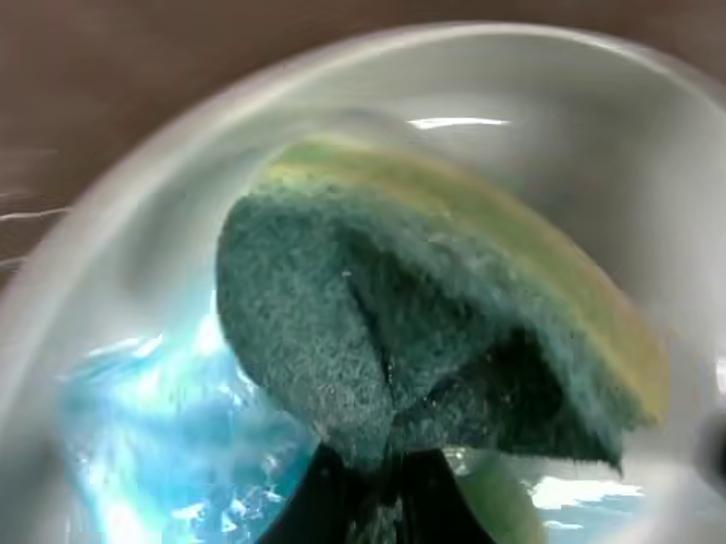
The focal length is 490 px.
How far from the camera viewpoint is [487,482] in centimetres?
11.2

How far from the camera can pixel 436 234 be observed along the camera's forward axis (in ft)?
0.307

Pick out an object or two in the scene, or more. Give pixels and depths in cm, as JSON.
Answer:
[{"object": "green-and-yellow sponge", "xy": [409, 304], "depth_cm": 9.0}]

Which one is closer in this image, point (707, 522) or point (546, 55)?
point (546, 55)

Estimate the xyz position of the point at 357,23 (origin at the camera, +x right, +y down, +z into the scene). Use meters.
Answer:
(-0.001, -0.046, 0.091)

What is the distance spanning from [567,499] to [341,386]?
0.078m

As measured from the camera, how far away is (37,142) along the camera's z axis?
8.3 cm

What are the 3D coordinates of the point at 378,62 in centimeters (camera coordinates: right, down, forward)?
(0.3, -4.0, 9.3)

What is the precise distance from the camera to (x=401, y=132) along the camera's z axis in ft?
0.323

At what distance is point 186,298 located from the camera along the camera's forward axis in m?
0.095

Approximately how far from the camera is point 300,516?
0.061 meters

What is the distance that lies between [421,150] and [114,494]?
0.308ft

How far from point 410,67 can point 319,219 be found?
1.42 inches

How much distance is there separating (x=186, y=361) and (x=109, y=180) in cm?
3.6

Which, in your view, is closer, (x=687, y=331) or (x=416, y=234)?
(x=416, y=234)

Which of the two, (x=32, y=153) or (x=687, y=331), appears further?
(x=687, y=331)

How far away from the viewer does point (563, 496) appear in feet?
0.398

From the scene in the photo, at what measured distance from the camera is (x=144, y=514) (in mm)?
103
